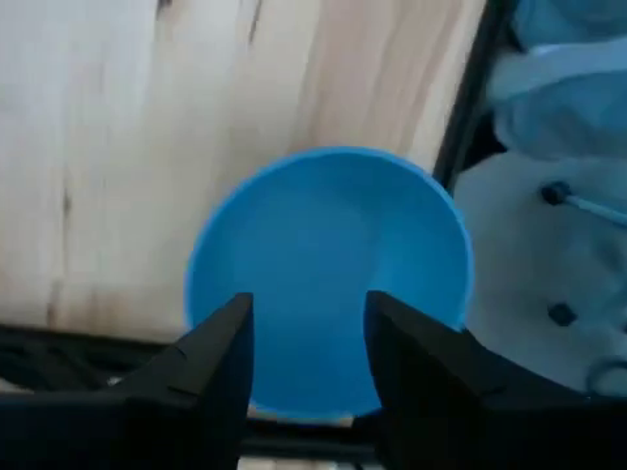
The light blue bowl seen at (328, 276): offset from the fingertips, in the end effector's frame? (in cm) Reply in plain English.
You'd move 3.5 centimetres right, 6.4 centimetres down and 15.9 centimetres forward.
